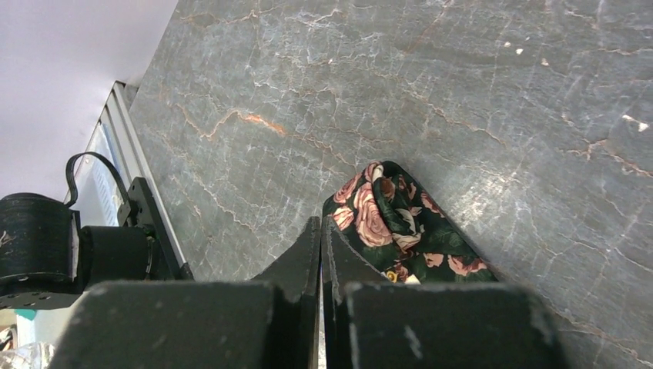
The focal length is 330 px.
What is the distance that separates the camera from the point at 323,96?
0.239 meters

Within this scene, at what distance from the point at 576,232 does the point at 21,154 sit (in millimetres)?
695

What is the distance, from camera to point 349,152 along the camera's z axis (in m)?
0.218

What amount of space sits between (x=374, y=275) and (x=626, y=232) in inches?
4.57

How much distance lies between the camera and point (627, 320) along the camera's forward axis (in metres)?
0.126

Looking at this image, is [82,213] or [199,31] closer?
[199,31]

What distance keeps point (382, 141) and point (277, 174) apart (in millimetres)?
92

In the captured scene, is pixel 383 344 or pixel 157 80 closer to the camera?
pixel 383 344

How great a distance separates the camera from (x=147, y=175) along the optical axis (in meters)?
0.404

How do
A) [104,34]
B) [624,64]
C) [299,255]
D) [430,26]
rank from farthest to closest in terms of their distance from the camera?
1. [104,34]
2. [430,26]
3. [624,64]
4. [299,255]

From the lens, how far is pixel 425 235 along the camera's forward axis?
0.169m

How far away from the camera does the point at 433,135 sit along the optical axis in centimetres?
18.4

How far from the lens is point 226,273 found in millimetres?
283

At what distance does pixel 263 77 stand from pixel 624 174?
9.71 inches

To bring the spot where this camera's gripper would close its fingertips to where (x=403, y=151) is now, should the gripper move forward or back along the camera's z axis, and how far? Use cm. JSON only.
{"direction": "forward", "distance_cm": 4.4}

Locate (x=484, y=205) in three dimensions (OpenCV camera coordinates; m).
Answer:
(0.078, 0.010, 0.162)

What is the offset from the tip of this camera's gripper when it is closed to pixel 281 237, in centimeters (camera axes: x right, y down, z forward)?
(-3.1, 2.2, 9.7)

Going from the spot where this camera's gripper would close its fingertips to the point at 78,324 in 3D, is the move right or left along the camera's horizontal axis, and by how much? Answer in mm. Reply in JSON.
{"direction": "left", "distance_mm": 22}

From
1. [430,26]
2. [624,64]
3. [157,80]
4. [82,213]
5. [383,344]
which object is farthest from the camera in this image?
[82,213]

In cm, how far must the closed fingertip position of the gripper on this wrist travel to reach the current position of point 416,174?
6.9

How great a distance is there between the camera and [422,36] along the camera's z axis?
19.5cm

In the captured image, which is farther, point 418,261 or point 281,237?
point 281,237

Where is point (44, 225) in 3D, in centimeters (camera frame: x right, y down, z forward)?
(-22.7, 3.2, 26.6)

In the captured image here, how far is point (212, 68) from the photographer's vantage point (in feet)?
1.117

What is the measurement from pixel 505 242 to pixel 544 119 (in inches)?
2.33

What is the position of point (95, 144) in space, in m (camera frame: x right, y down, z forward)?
(-0.373, -0.067, 0.536)

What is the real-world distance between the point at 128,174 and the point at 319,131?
1.080 feet
